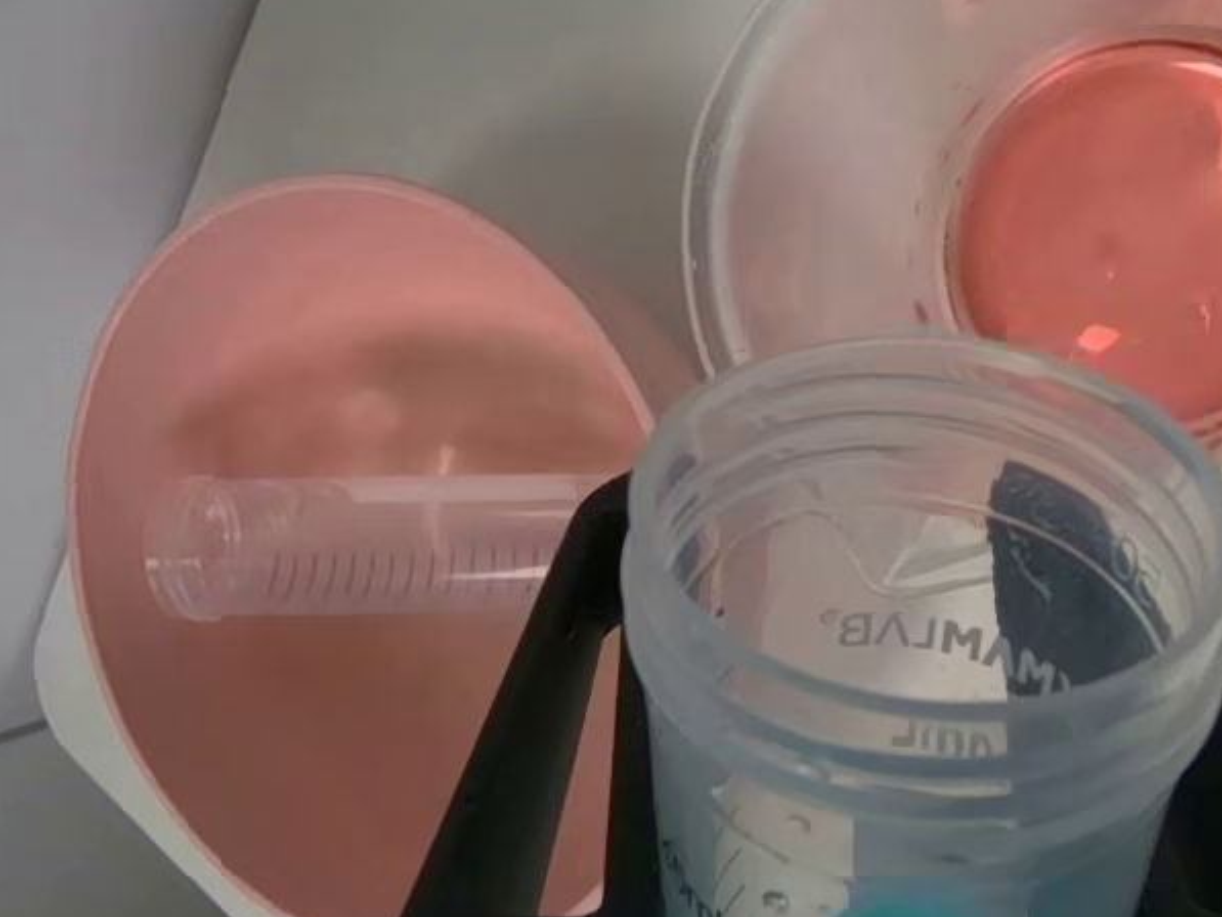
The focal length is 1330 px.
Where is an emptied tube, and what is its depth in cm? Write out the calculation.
Pixel: (365, 541)
Opposite edges: (362, 478), (364, 615)
Size in the image = sqrt((364 - 362)^2 + (615 - 478)^2) = 137 px
True size: about 2.9 cm
Distance = focal length * true size / size in the image = 1330 * 2.9 / 137 = 28.2 cm
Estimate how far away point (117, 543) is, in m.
0.28
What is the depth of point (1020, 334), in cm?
25.8
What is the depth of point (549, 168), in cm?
30.1
